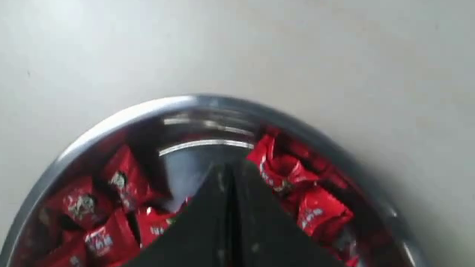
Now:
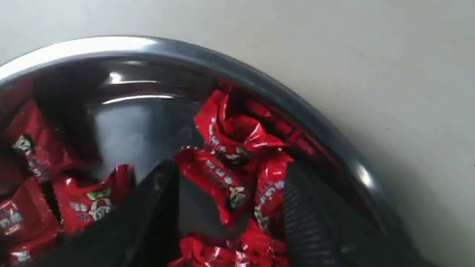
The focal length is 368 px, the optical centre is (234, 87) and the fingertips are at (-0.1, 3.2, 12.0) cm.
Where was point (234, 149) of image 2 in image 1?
[280, 182]
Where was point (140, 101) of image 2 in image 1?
[202, 146]
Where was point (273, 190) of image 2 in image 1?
[312, 216]
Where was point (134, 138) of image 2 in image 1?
[198, 176]
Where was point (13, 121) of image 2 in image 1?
[109, 162]
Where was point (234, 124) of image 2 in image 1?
[279, 162]
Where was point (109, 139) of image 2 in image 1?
[178, 177]
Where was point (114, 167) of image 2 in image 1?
[183, 200]
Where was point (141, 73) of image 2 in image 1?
[205, 123]
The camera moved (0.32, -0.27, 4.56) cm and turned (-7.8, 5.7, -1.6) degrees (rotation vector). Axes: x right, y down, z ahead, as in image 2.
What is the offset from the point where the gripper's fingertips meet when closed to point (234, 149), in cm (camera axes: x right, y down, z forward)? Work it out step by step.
In image 1: (280, 182)
Lens distortion: small
Without the rotation = (280, 182) rotated by (7.8, -5.7, 1.6) degrees = (241, 130)
Shift in y = 130 - 149 = -19 px
Pixels from centre = 130 - 87 = 43 px
Depth = (focal length × move down - pixels from centre × move ahead) / shift = (368 × (-0.27) - 43 × 4.56) / (-19) = (-99.36 - 196.08) / (-19) = -295.44 / (-19) = 15.5 cm
Right of the camera = (x - centre x) × depth / focal length = (234 - 234) × 15.5 / 368 = 0.0 cm
Down from the camera = (y - centre y) × depth / focal length = (149 - 87) × 15.5 / 368 = 2.6 cm
Offset = (right, down, depth) - fingertips = (0.0, 2.6, 15.5) - (-0.1, 3.2, 12.0) = (0.1, -0.6, 3.5) cm
Between the fingers? no
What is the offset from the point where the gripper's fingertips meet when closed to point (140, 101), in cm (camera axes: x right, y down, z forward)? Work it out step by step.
In image 1: (202, 146)
Lens distortion: small
Without the rotation = (202, 146) rotated by (7.8, -5.7, 1.6) degrees = (164, 94)
Shift in x = 164 - 140 = 24 px
Pixels from centre = 164 - 234 = -70 px
Depth = (focal length × move right - pixels from centre × move ahead) / shift = (368 × 0.32 - (-70) × 4.56) / 24 = (117.76 - (-319.2)) / 24 = 436.96 / 24 = 18.2 cm
Right of the camera = (x - centre x) × depth / focal length = (140 - 234) × 18.2 / 368 = -4.6 cm
Down from the camera = (y - centre y) × depth / focal length = (101 - 87) × 18.2 / 368 = 0.7 cm
Offset = (right, down, depth) - fingertips = (-4.6, 0.7, 18.2) - (-0.1, 3.2, 12.0) = (-4.5, -2.5, 6.2) cm
Between the fingers? no
